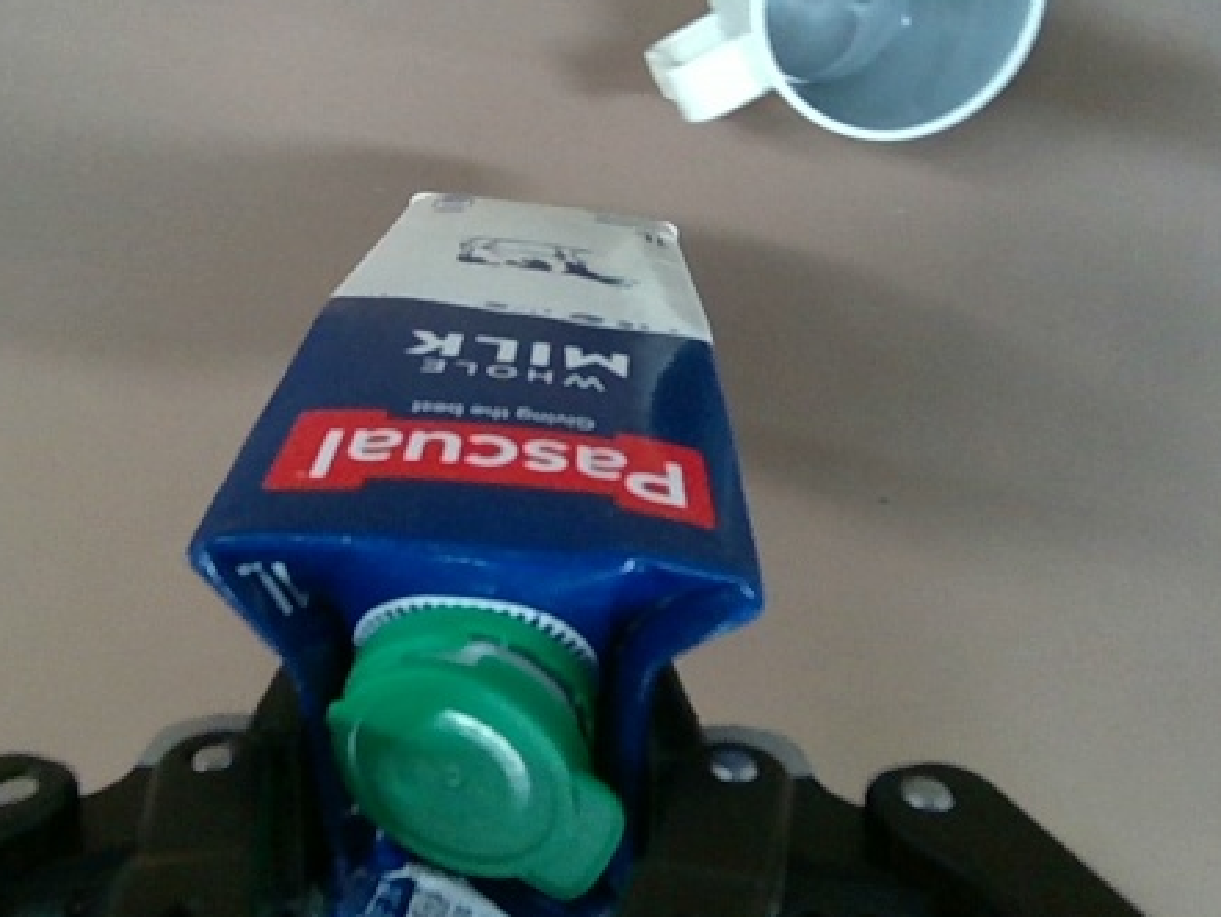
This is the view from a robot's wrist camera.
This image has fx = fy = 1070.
- For this image, determine the depth of the green cap. In cm, please. A rough figure will do.
- 12cm.
- How wide is the green cap where the fingers would close on it? In cm, please. A rough figure will do.
- 3cm.
